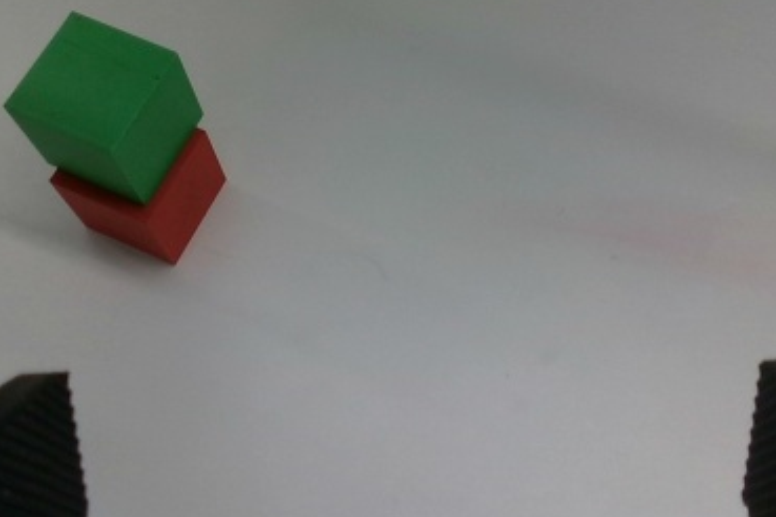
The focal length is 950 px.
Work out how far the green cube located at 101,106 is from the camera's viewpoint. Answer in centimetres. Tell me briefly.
37.9 cm.
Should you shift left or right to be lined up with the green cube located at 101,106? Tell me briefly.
Going by the photo, left.
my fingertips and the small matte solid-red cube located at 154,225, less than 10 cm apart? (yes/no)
No.
